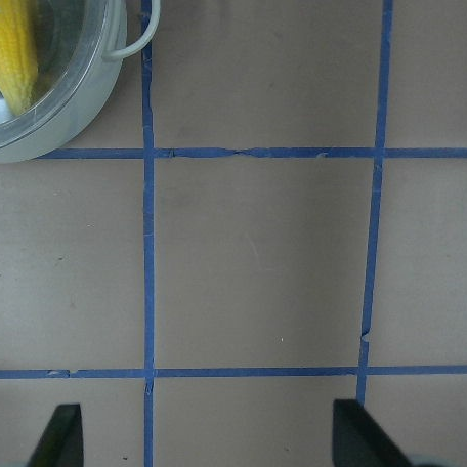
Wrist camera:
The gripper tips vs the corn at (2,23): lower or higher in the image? Lower.
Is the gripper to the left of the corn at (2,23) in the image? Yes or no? No.
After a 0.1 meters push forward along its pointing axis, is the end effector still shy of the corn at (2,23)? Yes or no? Yes.
